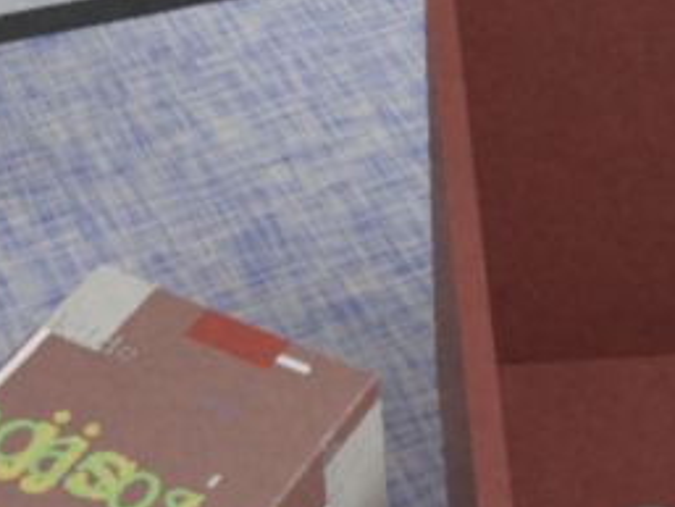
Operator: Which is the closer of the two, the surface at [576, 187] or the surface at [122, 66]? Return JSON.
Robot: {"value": "surface at [576, 187]"}
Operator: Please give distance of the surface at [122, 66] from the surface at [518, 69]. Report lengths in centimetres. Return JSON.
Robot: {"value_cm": 25.7}
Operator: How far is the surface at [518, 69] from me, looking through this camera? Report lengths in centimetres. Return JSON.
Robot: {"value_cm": 56.1}
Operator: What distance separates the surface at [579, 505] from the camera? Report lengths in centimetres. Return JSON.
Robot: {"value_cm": 60.3}
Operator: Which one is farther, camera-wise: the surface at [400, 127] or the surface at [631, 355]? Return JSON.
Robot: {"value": "surface at [400, 127]"}
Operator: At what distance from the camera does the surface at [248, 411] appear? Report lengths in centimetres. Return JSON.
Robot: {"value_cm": 39.6}
